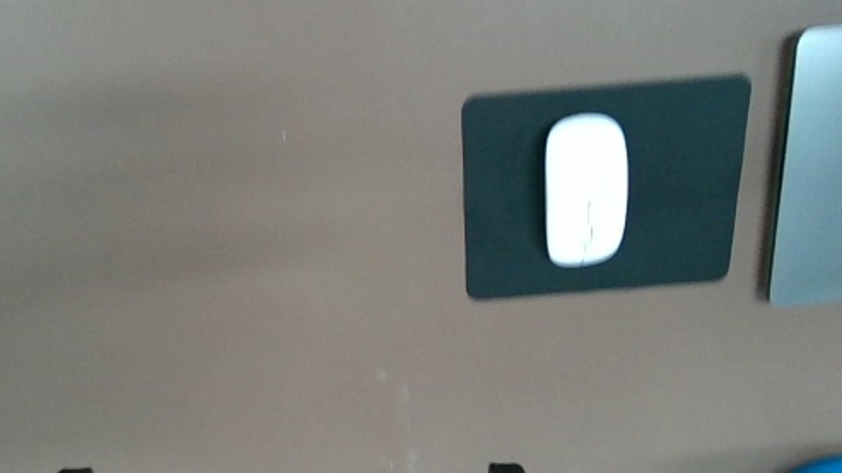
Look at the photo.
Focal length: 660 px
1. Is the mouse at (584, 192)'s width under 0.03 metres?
no
